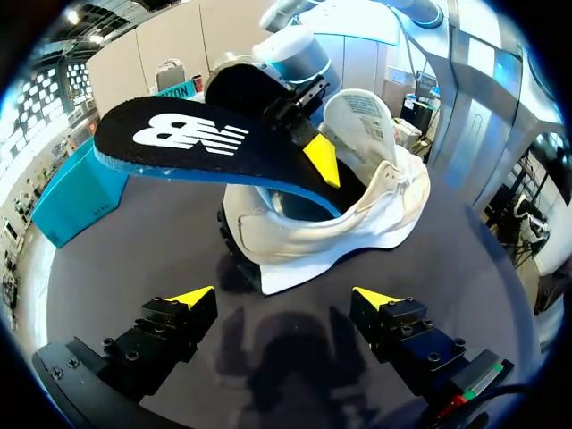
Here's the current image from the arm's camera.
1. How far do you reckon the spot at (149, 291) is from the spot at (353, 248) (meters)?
Approximately 0.246 meters.
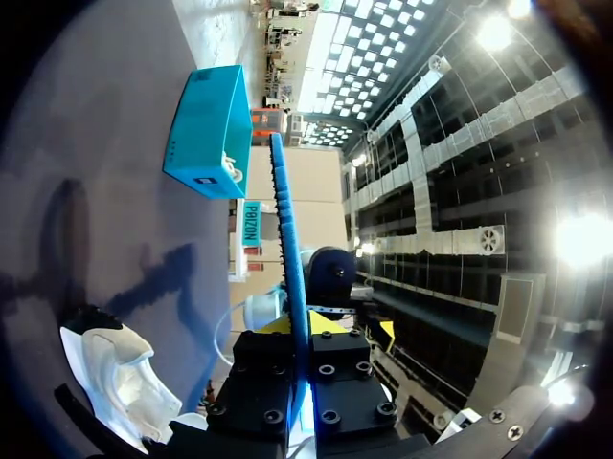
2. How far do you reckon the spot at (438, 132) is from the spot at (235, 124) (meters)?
Approximately 5.791 meters.
